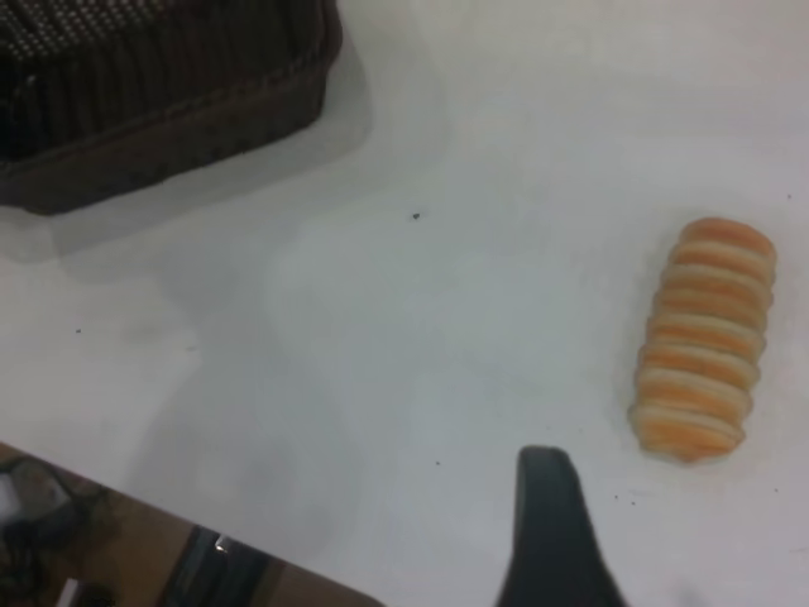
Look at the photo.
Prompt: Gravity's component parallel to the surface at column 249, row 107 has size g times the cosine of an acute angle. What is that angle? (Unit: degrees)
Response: ~18°

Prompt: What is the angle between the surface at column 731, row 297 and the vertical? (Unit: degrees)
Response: ~81°

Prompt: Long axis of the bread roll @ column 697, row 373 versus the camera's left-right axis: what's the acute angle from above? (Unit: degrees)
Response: ~70°

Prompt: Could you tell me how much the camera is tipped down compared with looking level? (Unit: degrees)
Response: ~66°

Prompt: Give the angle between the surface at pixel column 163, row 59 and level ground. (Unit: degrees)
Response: ~8°

